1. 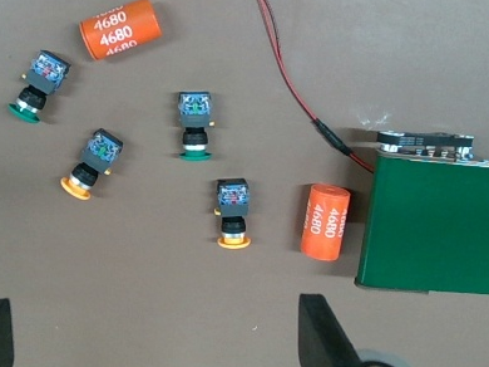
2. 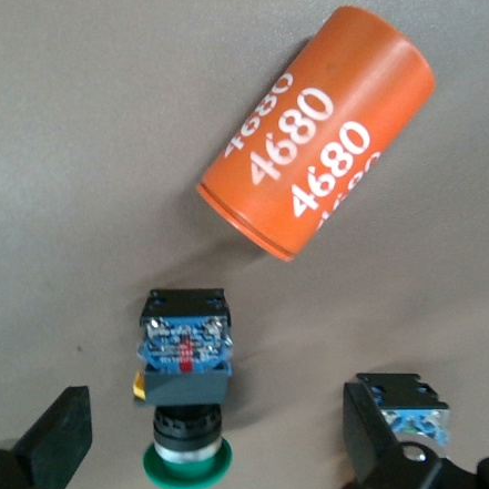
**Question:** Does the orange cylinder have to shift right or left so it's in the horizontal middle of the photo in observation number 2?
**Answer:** left

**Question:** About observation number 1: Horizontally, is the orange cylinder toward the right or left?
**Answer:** left

